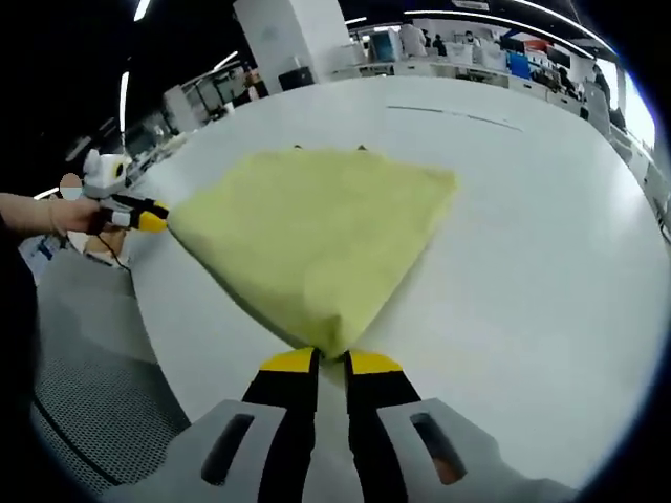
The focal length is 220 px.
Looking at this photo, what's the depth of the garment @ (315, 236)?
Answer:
6.7 inches
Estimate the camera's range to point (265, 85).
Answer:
101.5 inches
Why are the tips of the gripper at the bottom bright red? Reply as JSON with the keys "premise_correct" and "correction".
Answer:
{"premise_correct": false, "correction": "The tips of the gripper at the bottom are yellow and black, not red."}
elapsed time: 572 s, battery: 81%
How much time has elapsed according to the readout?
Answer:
The elapsed time is 572 s.
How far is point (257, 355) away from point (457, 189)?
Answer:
8.8 inches
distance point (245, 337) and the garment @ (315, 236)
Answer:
3.6 inches
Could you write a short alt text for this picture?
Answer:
Two grippers with yellow tips hold a piece of yellow-green fabric over a white table in an office.
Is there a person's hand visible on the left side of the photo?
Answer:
Yes, a hand holding a gripper can be seen on the left.
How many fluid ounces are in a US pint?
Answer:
16 fluid ounces
